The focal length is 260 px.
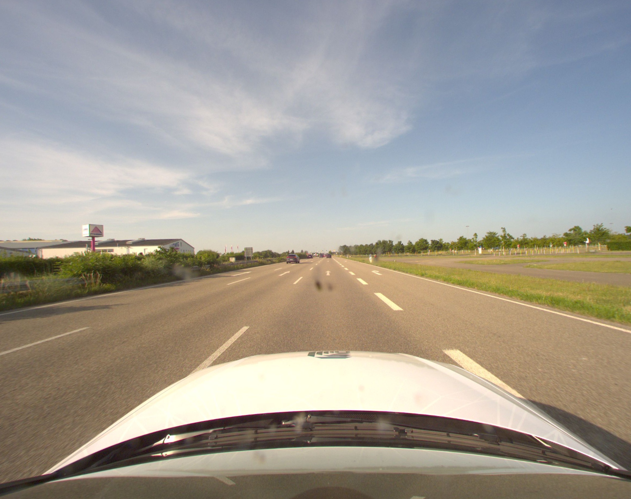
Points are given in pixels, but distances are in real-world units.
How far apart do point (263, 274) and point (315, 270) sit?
19.6 ft

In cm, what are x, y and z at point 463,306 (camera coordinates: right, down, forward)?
(418, 159, 708)

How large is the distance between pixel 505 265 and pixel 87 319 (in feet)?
130

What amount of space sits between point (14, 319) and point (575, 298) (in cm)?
1567

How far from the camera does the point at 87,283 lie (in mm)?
11125

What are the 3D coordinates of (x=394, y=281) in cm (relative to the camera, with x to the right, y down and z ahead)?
(429, 170, 1376)

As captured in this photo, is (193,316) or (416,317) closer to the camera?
(416,317)

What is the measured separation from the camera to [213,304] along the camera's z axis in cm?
818

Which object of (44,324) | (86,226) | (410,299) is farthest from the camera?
(86,226)

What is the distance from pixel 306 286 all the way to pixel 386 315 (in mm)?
6408

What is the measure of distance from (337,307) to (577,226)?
205ft

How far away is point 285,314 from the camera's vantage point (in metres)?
6.61

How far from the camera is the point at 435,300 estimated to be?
317 inches

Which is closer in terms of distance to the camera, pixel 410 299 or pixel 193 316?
pixel 193 316

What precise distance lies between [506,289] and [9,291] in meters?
17.0

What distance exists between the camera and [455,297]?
847 centimetres

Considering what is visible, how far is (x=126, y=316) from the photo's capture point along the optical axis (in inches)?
264

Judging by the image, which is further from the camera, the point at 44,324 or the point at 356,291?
the point at 356,291

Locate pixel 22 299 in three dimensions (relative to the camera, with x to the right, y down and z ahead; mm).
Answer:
(-9165, 1561, 8471)

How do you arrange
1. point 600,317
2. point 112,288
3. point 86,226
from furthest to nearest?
point 86,226 > point 112,288 > point 600,317

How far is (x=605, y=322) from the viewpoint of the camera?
5.21 metres

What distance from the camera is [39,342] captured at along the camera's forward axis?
4.85 metres

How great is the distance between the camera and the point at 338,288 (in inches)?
449
